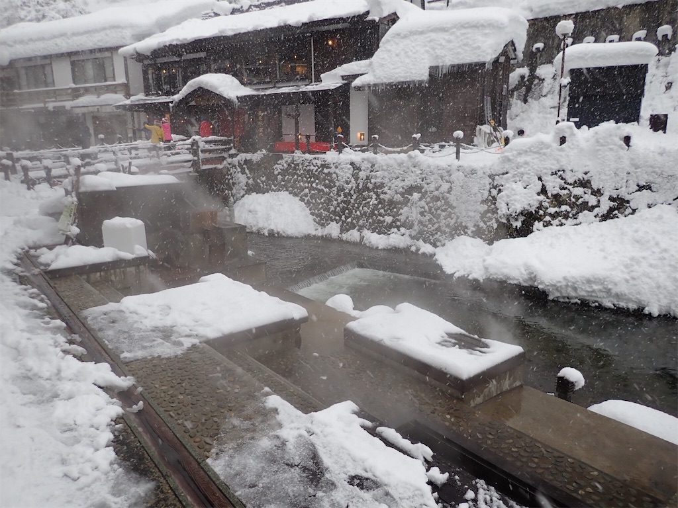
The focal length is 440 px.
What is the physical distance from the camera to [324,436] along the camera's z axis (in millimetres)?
3271

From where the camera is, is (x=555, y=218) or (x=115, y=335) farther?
(x=555, y=218)

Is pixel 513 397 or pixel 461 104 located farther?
pixel 461 104

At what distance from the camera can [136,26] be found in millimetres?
28812

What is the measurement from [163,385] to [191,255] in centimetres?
687

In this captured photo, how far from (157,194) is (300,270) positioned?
4833 mm

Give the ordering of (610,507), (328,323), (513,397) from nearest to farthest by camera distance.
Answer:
(610,507) → (513,397) → (328,323)

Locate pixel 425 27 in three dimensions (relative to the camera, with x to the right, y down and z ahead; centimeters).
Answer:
(370, -970, 1897)

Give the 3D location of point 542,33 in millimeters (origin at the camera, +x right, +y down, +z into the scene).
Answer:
(12106, -13129, 26359)

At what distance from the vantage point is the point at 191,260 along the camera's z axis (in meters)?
10.5

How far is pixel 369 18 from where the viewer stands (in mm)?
20156

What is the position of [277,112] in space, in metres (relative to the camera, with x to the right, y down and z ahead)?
(-3.36, -7.70, 24.03)

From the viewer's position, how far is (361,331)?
216 inches

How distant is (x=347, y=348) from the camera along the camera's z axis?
5.65 m

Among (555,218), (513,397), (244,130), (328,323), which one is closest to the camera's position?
(513,397)

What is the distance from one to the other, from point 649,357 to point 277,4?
25.2m

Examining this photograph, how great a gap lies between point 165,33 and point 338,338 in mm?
26723

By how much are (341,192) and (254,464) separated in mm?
15430

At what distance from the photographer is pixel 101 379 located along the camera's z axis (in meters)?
3.91

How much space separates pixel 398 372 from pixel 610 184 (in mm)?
10747

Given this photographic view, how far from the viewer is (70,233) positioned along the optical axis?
382 inches

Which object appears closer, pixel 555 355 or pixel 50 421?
pixel 50 421

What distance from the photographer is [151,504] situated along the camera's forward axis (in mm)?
2588
